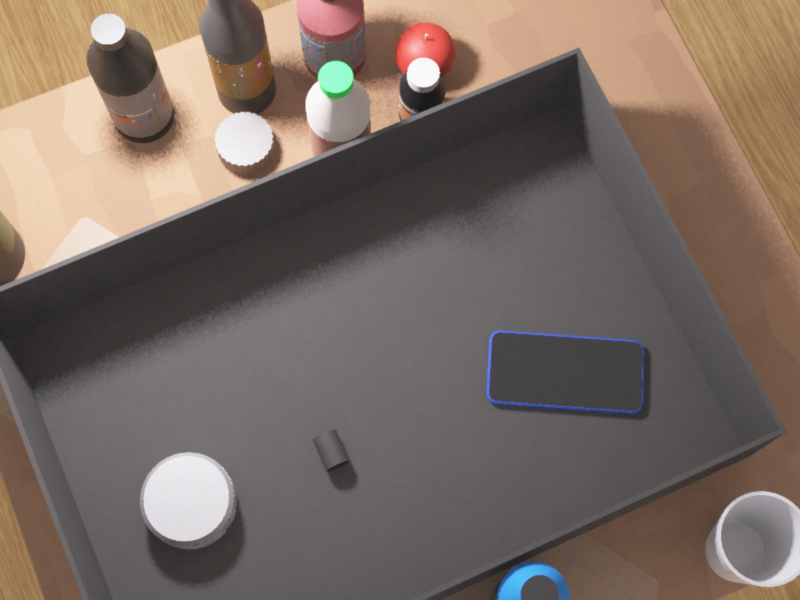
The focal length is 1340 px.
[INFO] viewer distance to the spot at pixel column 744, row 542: 4.1 ft
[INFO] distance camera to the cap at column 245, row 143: 4.4 ft
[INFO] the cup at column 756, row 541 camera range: 4.1 ft
